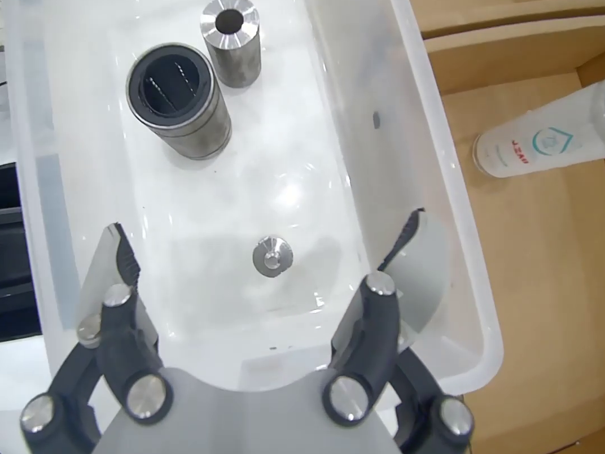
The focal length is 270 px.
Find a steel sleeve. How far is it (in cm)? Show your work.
Position in the image: (231, 39)
Edges: (205, 42), (260, 39)
Span in pixels = √((260 - 205)² + (42 - 39)²) = 55 px
Physical span ≈ 3.5 cm
Depth = focal length · physical span / span in pixels = 270 · 3.5 / 55 = 17.2 cm
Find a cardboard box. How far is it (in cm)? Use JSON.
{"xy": [530, 262], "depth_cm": 19.9}
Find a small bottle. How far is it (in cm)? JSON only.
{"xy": [551, 140], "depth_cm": 14.1}
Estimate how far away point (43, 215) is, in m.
0.124
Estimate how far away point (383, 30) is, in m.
0.128
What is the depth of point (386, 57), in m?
0.130
